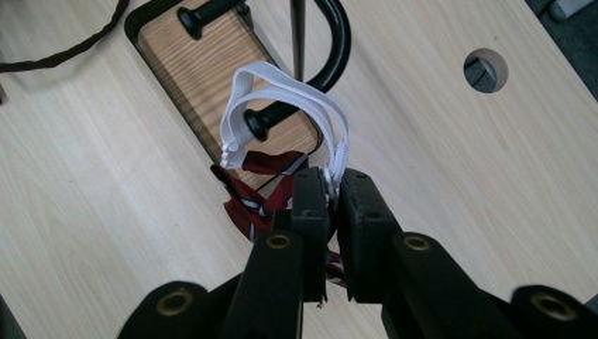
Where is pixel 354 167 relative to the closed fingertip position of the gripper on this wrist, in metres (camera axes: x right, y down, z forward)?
(0.048, -0.008, 0.198)

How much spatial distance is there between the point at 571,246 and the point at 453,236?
12.8 cm

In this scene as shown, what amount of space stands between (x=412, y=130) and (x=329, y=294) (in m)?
0.185

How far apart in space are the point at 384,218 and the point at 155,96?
0.291 m

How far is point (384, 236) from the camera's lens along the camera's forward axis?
0.074m

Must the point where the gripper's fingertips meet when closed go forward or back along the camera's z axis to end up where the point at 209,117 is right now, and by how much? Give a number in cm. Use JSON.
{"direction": "forward", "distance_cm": 18.2}

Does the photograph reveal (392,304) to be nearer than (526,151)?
Yes

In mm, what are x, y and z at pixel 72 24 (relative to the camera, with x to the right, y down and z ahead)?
(-225, -144, 302)

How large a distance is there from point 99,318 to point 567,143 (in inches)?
19.80

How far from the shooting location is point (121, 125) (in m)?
0.298

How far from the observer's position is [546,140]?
0.325 meters

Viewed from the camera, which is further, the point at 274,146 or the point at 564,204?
the point at 564,204

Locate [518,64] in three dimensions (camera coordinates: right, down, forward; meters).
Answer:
(0.238, -0.114, 0.330)

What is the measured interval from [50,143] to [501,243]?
45.9cm

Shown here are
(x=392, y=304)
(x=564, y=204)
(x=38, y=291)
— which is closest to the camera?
(x=392, y=304)

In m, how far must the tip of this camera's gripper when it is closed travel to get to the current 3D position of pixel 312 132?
0.191

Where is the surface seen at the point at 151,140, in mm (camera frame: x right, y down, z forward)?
(-143, -28, 298)

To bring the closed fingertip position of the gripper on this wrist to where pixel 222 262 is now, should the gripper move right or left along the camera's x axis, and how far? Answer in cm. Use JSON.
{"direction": "left", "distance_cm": 8.2}

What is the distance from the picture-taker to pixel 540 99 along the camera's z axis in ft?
1.076

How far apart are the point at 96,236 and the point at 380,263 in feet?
0.994

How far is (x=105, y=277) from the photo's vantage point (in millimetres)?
285

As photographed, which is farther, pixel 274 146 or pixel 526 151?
pixel 526 151

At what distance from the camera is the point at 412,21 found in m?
0.326

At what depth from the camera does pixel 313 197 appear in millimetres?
87

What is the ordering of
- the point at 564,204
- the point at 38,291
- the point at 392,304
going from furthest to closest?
1. the point at 564,204
2. the point at 38,291
3. the point at 392,304

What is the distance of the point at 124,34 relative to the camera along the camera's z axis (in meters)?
0.305

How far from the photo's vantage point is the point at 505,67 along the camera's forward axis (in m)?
0.330
